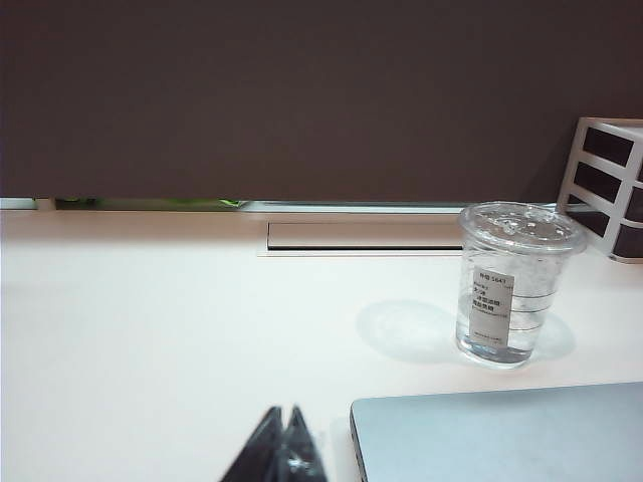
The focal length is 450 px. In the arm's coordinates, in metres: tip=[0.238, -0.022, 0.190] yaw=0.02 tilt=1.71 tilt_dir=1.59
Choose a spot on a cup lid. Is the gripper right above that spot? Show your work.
Cup lid: at (520, 228)
Going straight down, the gripper lands: below the picture
Gap right in the picture ≈ 0.156 m
Gap up in the picture ≈ 0.258 m
Picture right, in the arm's axes = (cos(yaw), sin(yaw)) = (cos(0.02), sin(0.02)) = (1.000, 0.020)
Picture up, in the arm's axes = (-sin(yaw), cos(yaw)) = (-0.020, 1.000)
Move = gap right × picture right + gap up × picture up = 0.156 × (1.000, 0.020) + 0.258 × (-0.020, 1.000) = (0.151, 0.261) m
New position = tip + move = (0.238, -0.022) + (0.151, 0.261) = (0.389, 0.239) m
Distance to move = √(0.151² + 0.261²) = 0.302 m
Lined up (within 0.02 m)? 0.302 ≥ 0.02, so no
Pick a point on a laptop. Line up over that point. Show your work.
Laptop: at (566, 432)
Going straight down, the gripper lands: below the picture
Gap right in the picture ≈ 0.167 m
Gap up in the picture ≈ 0.161 m
Picture right, in the arm's axes = (cos(yaw), sin(yaw)) = (cos(0.02), sin(0.02)) = (1.000, 0.020)
Picture up, in the arm's axes = (-sin(yaw), cos(yaw)) = (-0.020, 1.000)
Move = gap right × picture right + gap up × picture up = 0.167 × (1.000, 0.020) + 0.161 × (-0.020, 1.000) = (0.164, 0.164) m
New position = tip + move = (0.238, -0.022) + (0.164, 0.164) = (0.402, 0.142) m
Distance to move = √(0.164² + 0.164²) = 0.232 m
Lined up already (within 0.02 m)? 0.232 ≥ 0.02, so no
